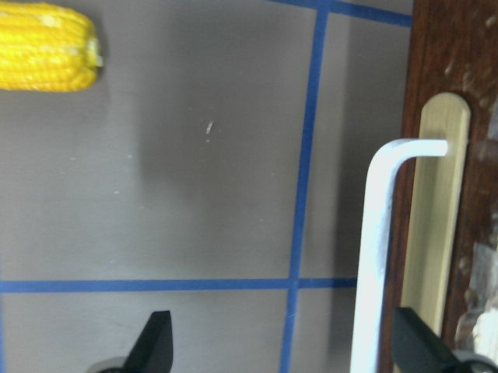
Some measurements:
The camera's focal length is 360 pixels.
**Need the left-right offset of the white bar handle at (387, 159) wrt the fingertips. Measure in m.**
right 0.049 m

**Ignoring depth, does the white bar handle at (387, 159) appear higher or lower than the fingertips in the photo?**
higher

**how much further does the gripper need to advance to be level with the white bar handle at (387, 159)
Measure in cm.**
1.1 cm

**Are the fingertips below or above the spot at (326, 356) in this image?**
above

